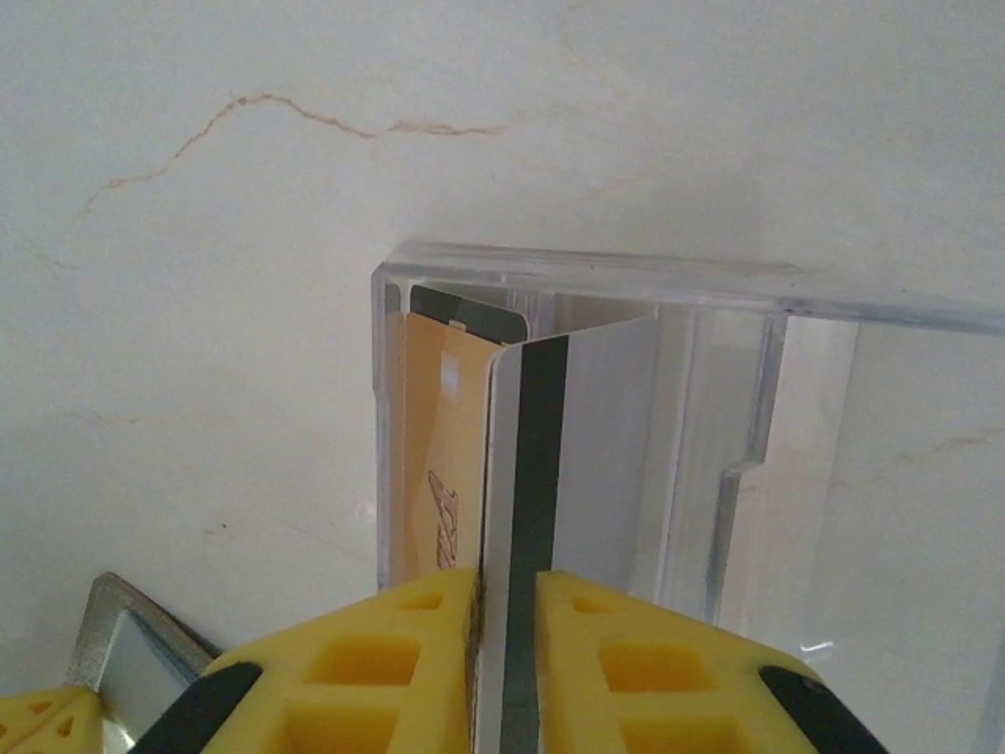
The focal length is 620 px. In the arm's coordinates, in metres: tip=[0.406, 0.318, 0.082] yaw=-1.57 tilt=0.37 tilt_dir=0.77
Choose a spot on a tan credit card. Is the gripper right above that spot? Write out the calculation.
Tan credit card: at (437, 464)
Going straight down, the gripper lands at: (508, 597)
Offset right in the picture ~ -0.022 m
Offset up in the picture ~ 0.010 m
Picture right, in the arm's axes = (cos(yaw), sin(yaw)) = (cos(-1.57), sin(-1.57)) = (0.001, -1.000)
Picture up, in the arm's axes = (-sin(yaw), cos(yaw)) = (1.000, 0.001)
Move = offset right * picture right + offset up * picture up = -0.022 * (0.001, -1.000) + 0.010 * (1.000, 0.001) = (0.010, 0.022) m
Target = tip + move = (0.406, 0.318) + (0.010, 0.022) = (0.416, 0.340) m
Length of the move = sqrt(0.010**2 + 0.022**2) = 0.024 m
Lined up (within 0.02 m)? 0.024 >= 0.02, so no
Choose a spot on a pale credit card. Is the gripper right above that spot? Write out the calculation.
Pale credit card: at (589, 417)
Going straight down, the gripper lands at: (508, 597)
Offset right in the picture ~ 0.008 m
Offset up in the picture ~ 0.023 m
Picture right, in the arm's axes = (cos(yaw), sin(yaw)) = (cos(-1.57), sin(-1.57)) = (0.001, -1.000)
Picture up, in the arm's axes = (-sin(yaw), cos(yaw)) = (1.000, 0.001)
Move = offset right * picture right + offset up * picture up = 0.008 * (0.001, -1.000) + 0.023 * (1.000, 0.001) = (0.023, -0.008) m
Target = tip + move = (0.406, 0.318) + (0.023, -0.008) = (0.429, 0.310) m
Length of the move = sqrt(0.023**2 + (-0.008)**2) = 0.024 m
Lined up (within 0.02 m)? 0.024 >= 0.02, so no
